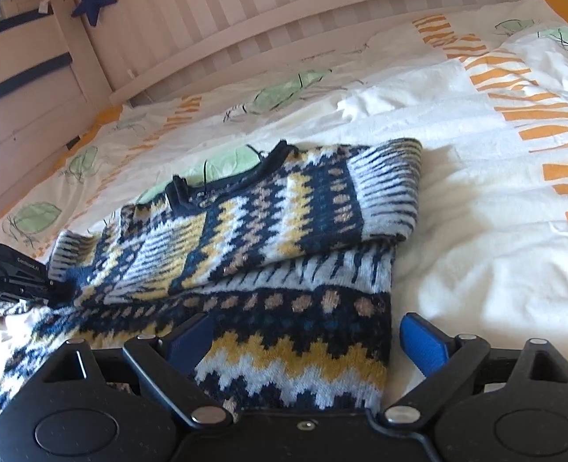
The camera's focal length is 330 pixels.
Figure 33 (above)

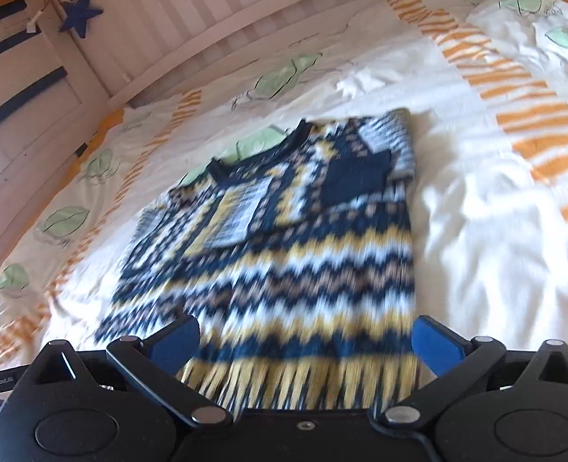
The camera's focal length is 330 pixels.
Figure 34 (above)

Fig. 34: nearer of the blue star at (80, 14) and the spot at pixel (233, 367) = spot at pixel (233, 367)
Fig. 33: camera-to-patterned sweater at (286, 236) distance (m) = 0.216
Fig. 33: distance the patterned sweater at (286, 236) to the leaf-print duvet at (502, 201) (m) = 0.147
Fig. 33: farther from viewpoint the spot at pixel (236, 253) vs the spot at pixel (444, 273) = spot at pixel (236, 253)
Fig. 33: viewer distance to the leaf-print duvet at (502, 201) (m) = 0.180
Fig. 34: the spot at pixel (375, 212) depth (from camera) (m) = 0.260
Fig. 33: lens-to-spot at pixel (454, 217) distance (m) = 0.187
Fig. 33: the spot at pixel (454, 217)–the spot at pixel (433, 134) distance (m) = 0.137
